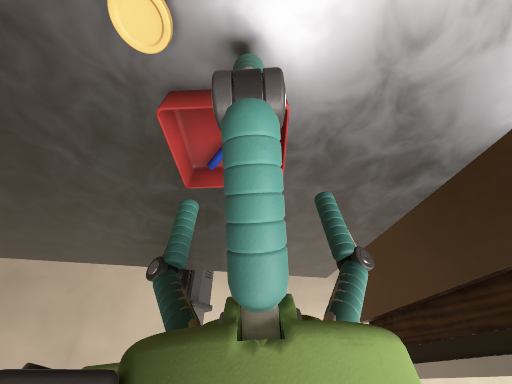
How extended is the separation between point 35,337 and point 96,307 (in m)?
0.363

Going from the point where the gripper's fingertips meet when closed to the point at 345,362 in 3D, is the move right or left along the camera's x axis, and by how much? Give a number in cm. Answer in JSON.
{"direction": "right", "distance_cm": 1.7}

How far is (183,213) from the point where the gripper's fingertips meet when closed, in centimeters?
5.6

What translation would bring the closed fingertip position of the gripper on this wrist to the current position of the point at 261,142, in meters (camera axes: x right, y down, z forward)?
(0.002, 0.004, -0.090)

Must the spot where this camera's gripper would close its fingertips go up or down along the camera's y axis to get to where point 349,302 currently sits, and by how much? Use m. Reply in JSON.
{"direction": "down", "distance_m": 0.063}

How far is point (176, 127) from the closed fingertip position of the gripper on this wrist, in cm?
15.6

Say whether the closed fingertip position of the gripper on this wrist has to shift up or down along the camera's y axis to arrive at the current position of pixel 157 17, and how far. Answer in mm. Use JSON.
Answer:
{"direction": "up", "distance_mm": 125}

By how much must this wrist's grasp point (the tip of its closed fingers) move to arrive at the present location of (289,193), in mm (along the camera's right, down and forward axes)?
(58, 17, 218)

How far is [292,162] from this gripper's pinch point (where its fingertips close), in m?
0.180

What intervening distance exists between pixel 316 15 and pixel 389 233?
973 millimetres

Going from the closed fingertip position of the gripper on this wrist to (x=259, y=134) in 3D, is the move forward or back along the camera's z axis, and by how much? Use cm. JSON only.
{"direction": "back", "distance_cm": 9.0}

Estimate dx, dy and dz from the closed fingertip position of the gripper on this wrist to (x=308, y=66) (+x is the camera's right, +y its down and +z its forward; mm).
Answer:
(55, -115, 78)

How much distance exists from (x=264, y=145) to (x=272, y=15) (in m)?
0.202

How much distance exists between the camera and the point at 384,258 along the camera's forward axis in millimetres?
920

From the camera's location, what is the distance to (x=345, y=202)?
0.372 metres

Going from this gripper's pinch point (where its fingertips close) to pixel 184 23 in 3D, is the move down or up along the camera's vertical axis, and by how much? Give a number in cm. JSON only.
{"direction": "up", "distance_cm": 13.7}

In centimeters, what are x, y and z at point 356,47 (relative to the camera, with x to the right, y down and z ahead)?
(9.8, -14.1, 19.9)

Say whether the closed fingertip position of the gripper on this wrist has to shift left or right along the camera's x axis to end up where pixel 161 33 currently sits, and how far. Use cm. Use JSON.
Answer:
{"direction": "left", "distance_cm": 7.8}

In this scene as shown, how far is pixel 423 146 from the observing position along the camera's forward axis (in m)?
0.286

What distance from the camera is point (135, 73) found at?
210mm
